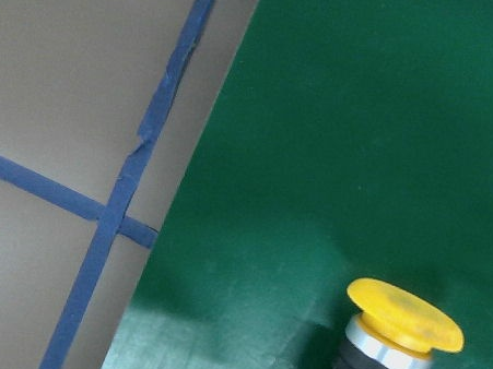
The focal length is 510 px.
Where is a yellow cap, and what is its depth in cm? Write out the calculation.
Pixel: (396, 313)
Edges: (349, 295), (461, 346)
Size in the image = √((461 - 349)² + (346 - 295)²) = 123 px
Physical size ≈ 3.9 cm
Depth = focal length · physical size / size in the image = 510 · 3.9 / 123 = 16.2 cm
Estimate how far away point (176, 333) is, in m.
0.176
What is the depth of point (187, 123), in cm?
23.7
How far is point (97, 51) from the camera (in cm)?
23.3
